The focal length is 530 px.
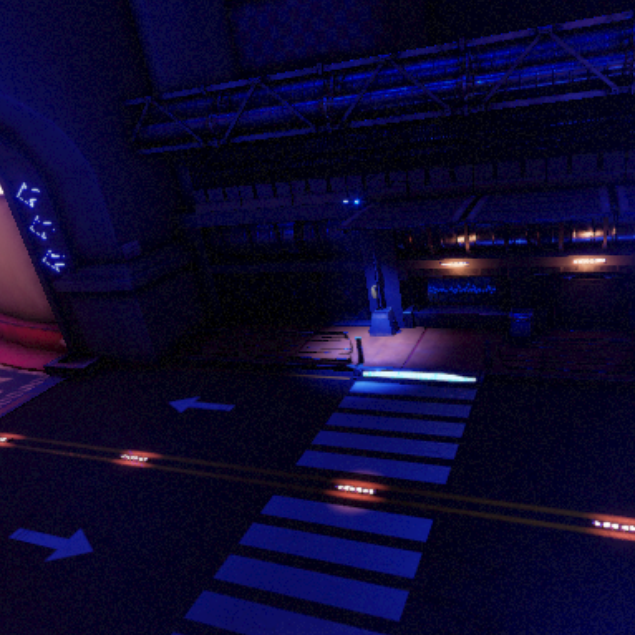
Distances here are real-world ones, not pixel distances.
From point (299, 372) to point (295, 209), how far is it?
7000 mm

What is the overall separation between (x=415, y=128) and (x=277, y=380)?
10955mm

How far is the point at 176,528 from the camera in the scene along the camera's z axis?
46.9 ft

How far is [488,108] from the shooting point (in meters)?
17.1

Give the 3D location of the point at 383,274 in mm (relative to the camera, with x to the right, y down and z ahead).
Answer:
(2940, -1793, 22517)

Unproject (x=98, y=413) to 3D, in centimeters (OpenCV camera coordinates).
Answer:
(-828, 376, 2130)

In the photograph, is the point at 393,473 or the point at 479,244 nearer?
the point at 393,473

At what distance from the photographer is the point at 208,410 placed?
19919 millimetres

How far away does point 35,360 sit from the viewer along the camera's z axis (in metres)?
27.6

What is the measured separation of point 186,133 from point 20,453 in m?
13.5

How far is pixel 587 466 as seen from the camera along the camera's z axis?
1321cm

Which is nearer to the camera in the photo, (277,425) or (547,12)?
(277,425)

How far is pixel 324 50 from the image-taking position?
23.4 metres

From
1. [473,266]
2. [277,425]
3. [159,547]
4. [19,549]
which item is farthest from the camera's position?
[473,266]

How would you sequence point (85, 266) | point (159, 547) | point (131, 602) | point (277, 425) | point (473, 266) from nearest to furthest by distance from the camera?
point (131, 602) → point (159, 547) → point (277, 425) → point (473, 266) → point (85, 266)

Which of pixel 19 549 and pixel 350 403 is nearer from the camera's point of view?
pixel 19 549

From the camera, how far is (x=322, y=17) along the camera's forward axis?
2289 centimetres

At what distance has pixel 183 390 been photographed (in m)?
21.8

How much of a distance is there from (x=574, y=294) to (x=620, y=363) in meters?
3.85

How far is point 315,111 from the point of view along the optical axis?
775 inches

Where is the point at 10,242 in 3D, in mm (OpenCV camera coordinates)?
(-14464, -3486, 27283)

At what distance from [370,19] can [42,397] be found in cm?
2096

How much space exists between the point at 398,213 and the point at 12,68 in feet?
45.3
